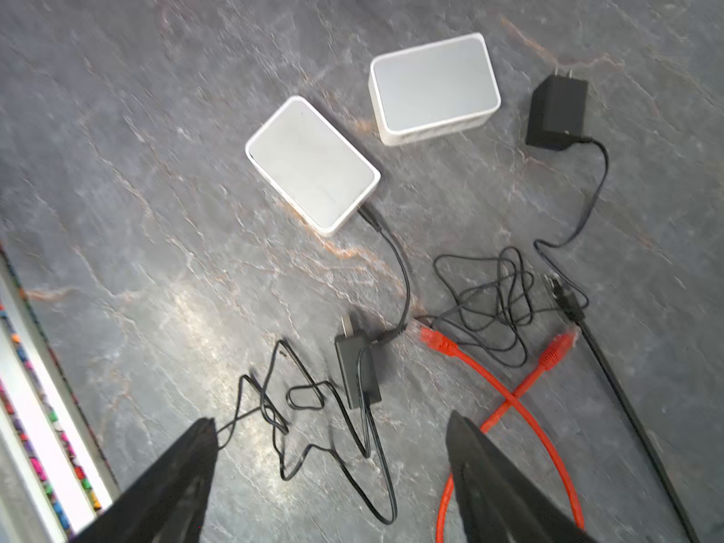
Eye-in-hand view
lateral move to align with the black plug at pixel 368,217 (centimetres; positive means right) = +3.7
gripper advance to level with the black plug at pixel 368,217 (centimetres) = 20.2
